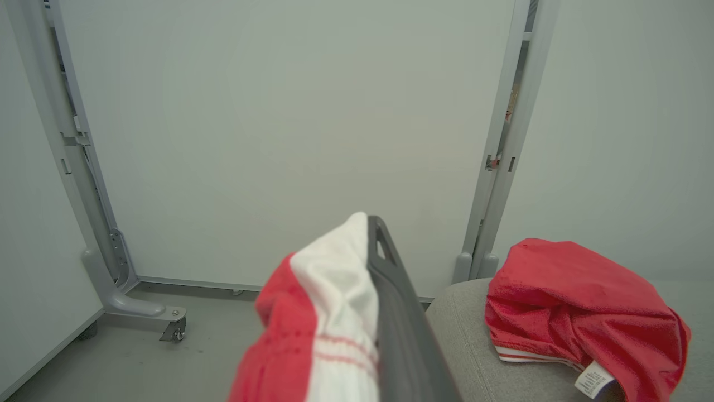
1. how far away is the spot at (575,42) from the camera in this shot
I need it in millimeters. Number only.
532
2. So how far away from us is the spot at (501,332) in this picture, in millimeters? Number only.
319
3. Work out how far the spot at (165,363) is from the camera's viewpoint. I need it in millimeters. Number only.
636
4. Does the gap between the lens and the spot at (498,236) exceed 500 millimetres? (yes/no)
yes
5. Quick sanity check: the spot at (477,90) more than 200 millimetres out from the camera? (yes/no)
yes
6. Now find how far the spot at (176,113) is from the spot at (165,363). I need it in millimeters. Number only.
591
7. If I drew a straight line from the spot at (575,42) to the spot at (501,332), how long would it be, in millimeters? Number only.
588
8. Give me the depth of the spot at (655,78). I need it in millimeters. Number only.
543
